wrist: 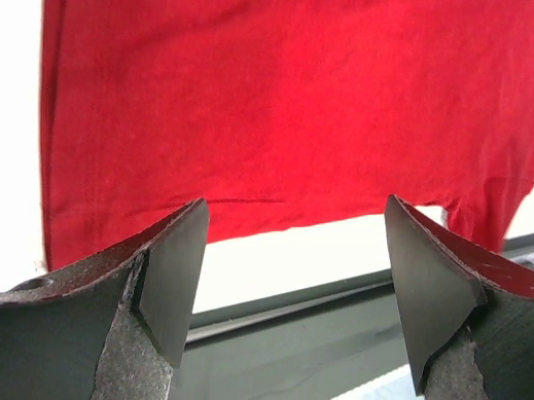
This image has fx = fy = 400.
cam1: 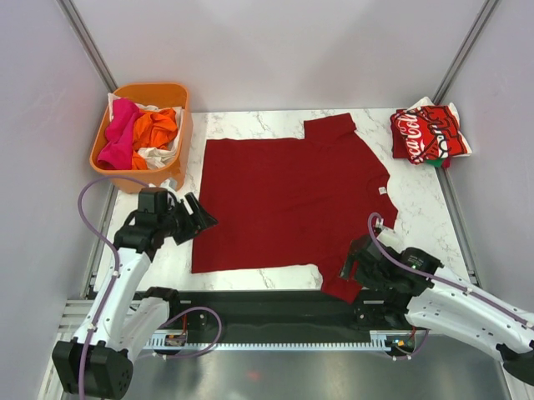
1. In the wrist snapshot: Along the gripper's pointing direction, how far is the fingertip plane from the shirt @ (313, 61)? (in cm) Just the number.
15.7
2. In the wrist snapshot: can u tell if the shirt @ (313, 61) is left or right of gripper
right
